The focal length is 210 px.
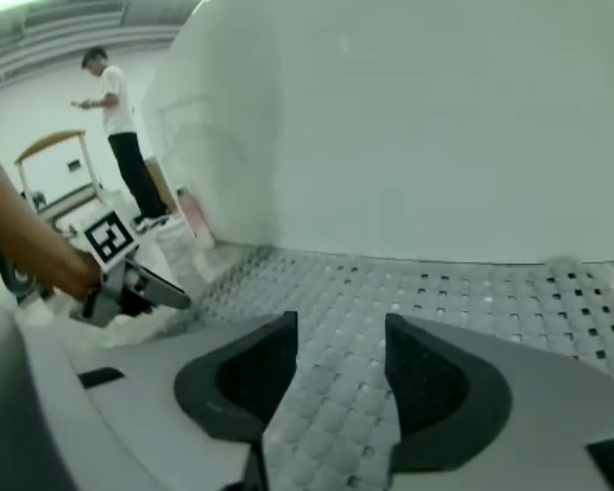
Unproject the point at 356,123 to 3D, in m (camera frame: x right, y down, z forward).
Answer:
(0.059, -0.152, 0.229)

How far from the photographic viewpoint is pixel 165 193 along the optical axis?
228.1cm

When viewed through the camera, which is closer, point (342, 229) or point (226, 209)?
point (342, 229)

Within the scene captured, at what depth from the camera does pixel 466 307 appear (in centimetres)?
19.8

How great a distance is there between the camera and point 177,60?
0.352 metres

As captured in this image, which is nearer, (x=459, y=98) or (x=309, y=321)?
(x=459, y=98)

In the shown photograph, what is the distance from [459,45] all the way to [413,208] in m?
0.198

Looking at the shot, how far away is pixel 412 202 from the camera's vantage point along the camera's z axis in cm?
24.7

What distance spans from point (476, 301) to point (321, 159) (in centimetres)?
27.8

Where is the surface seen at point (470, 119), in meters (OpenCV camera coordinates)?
(0.167, -0.126, 0.151)

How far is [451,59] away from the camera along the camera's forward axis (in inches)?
4.99

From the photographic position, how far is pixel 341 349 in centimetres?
23.0

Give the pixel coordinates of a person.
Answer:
(115, 134)

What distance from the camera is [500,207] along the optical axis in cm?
18.0

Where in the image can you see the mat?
(448, 288)

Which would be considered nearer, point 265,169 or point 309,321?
point 309,321

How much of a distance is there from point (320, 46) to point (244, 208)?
1.219 feet

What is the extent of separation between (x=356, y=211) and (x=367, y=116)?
0.139m

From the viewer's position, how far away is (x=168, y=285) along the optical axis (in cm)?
30.5
